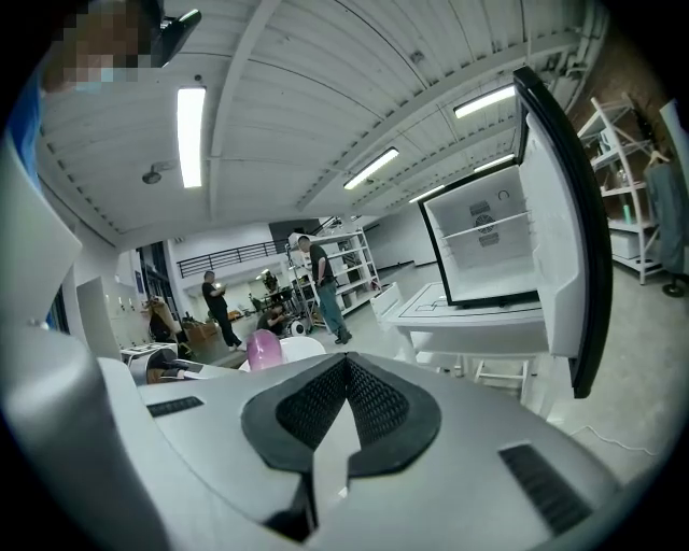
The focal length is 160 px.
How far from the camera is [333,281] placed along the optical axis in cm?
245.5

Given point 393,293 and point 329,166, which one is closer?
point 393,293

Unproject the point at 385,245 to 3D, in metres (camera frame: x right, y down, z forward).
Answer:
(1.471, -1.030, 6.099)

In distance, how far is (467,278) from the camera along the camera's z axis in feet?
2.28

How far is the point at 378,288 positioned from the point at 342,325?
243.3 centimetres

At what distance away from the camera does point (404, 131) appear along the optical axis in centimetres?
209.8

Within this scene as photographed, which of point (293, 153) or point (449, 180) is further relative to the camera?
point (449, 180)

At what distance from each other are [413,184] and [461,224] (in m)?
4.72

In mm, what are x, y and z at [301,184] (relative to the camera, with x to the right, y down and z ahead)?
(-908, -1753, 2934)

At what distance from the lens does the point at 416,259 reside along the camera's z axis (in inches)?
218.44

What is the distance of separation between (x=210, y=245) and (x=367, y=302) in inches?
263.09

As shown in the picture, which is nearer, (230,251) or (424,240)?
(424,240)

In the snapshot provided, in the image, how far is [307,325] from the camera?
3525 millimetres

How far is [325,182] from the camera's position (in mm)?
2906

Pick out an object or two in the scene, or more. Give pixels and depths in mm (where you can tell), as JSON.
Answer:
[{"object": "fridge", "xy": [488, 253], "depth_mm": 611}, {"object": "eggplant", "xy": [263, 350]}]

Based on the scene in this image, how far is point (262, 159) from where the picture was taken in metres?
1.87

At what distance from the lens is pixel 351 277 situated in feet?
19.03

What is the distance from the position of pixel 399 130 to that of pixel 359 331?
3.43 m
